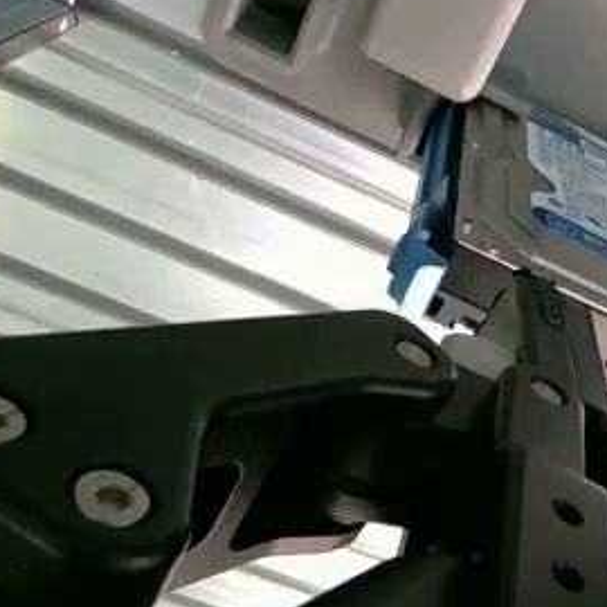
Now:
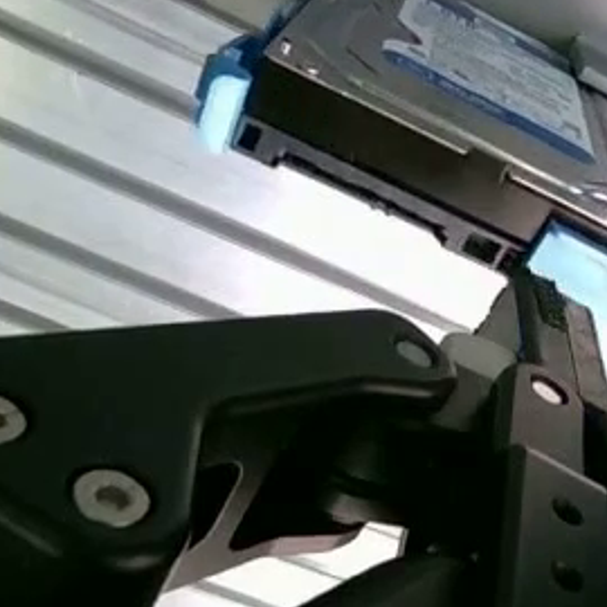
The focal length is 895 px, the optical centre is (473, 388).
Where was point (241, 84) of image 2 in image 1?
[440, 271]
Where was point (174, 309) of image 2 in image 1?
hidden
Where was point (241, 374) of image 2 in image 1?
on the gripper
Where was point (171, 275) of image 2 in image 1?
hidden
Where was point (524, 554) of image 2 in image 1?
on the gripper
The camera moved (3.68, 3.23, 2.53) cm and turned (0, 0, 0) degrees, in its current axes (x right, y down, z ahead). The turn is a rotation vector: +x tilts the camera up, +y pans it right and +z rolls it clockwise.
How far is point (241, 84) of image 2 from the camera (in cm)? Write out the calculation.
Match in image 1: (440, 271)
Lens distortion: small
With the camera's turn undone = (440, 271) rotated by (0, 0, 0) degrees = (440, 271)
Disparity in x = 440 - 241 = 199 px
Pixels from centre = 440 - 473 = -33 px
Depth = (focal length * move right - pixels from centre * move ahead) / disparity = (895 * 3.68 - (-33) * 2.53) / 199 = (3293.6 - (-83.49)) / 199 = 3377.09 / 199 = 17.0 cm
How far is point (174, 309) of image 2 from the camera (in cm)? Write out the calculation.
Match in image 1: hidden, so can't triangulate
Estimated depth ≈ 38.1 cm
